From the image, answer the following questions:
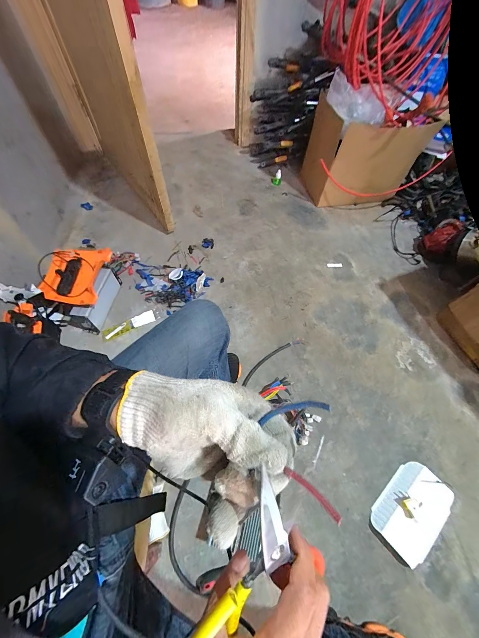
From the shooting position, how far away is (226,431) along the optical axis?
0.182m

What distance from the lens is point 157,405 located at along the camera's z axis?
0.660 feet

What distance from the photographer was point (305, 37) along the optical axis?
1.301 m

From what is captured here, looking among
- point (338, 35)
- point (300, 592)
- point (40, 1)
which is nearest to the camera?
point (300, 592)

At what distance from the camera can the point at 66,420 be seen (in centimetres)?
22.6

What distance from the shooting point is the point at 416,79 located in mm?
1251

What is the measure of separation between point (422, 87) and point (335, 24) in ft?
1.798

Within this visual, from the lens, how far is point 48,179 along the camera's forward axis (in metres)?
1.067

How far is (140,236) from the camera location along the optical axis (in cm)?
122.9

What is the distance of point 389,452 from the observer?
2.694ft

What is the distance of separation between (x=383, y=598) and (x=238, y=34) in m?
2.417

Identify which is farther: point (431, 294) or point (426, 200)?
point (426, 200)

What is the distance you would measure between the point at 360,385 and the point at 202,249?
878mm

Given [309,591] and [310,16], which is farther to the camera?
[310,16]

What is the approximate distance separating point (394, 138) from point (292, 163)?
27.65 inches

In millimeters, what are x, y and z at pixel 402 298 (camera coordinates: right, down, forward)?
(694, -88, 1092)

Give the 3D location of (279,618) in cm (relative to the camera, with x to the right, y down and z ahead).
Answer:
(2.7, 20.2, 17.3)

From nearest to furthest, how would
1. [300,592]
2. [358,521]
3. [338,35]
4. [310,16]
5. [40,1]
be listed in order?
1. [300,592]
2. [358,521]
3. [40,1]
4. [338,35]
5. [310,16]

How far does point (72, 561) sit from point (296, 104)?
190.7 centimetres

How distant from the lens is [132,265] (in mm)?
1130

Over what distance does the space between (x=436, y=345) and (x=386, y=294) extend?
0.267 m

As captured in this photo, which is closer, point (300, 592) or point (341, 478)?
point (300, 592)

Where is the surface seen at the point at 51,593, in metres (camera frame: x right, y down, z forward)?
(-0.126, 0.185, 0.172)
